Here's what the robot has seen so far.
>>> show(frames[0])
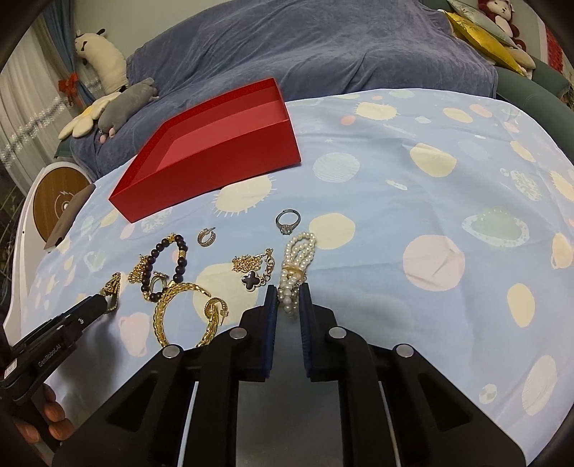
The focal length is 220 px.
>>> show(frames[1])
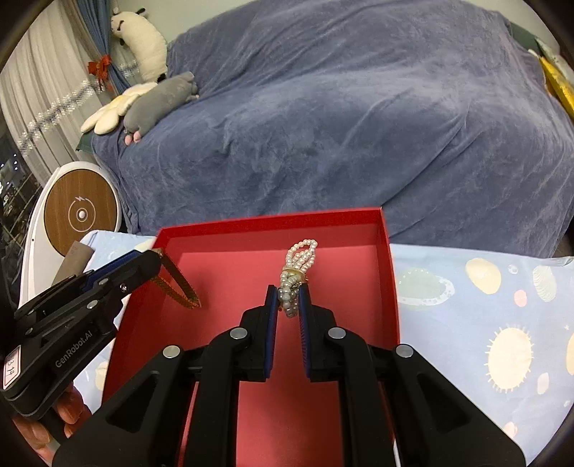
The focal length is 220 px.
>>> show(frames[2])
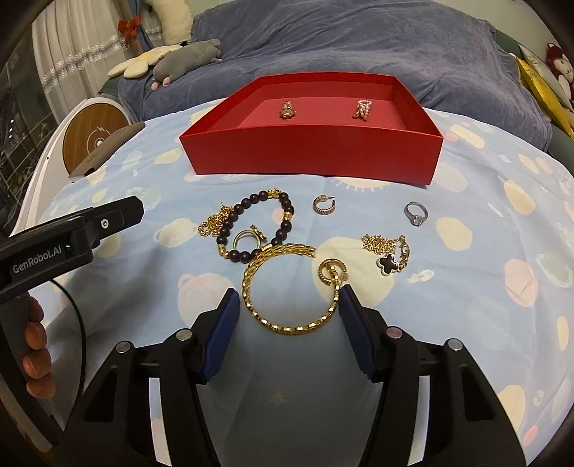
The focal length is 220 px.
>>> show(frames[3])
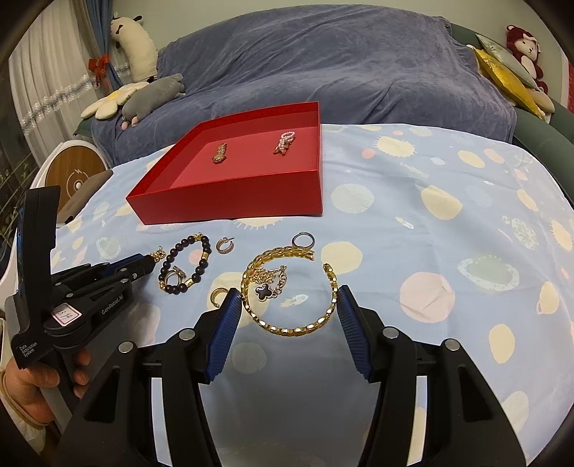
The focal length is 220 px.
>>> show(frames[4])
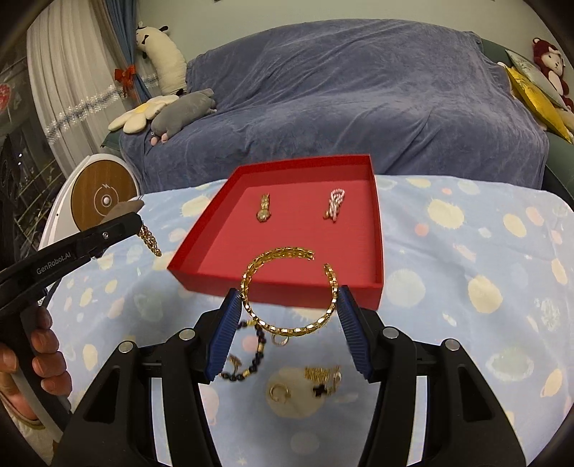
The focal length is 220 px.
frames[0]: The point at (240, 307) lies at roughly 14 centimeters from the camera.
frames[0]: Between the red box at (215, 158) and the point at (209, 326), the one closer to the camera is the point at (209, 326).
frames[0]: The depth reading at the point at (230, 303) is 15 centimeters.
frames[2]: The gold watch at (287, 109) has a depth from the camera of 29 centimeters.
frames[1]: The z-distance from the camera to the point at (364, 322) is 16 centimeters.
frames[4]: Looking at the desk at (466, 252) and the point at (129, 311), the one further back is the point at (129, 311).
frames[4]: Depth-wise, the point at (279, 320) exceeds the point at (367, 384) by 7 centimeters.
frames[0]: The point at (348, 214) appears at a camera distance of 17 centimeters.
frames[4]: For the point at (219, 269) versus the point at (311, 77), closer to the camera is the point at (219, 269).
